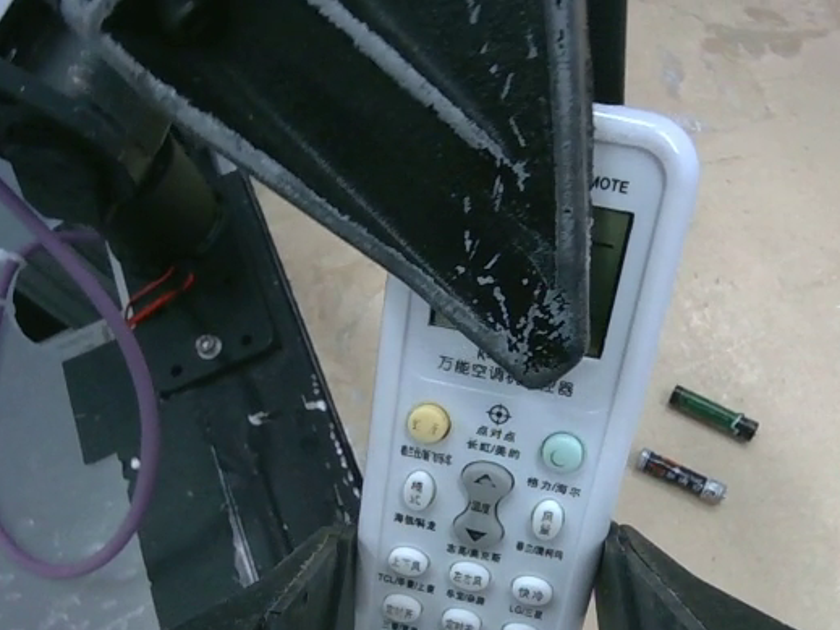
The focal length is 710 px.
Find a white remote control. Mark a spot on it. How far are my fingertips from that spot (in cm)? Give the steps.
Where the fingertips would meet: at (479, 519), depth ≈ 14.8 cm
White remote control: at (497, 457), depth ≈ 12.9 cm
Ahead = object depth - fingertip depth = 12.9 - 14.8 = -1.9 cm
Right of the fingertips ≈ 0.4 cm
Down from the fingertips ≈ -1.5 cm
Distance = √(ahead² + right² + down²) = √((-1.9)² + 0.4² + (-1.5)²) = 2.5 cm
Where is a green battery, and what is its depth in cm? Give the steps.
Position in the image: (691, 405)
Edge pixels: (671, 394), (754, 434)
Apparent span = √((754 - 671)² + (434 - 394)²) = 92 px
Real span ≈ 4.3 cm
Distance from the camera = focal length × real span / apparent span = 710 × 4.3 / 92 = 33.2 cm
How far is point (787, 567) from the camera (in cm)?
31.4
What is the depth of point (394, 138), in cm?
9.6
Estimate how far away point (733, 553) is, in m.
0.319
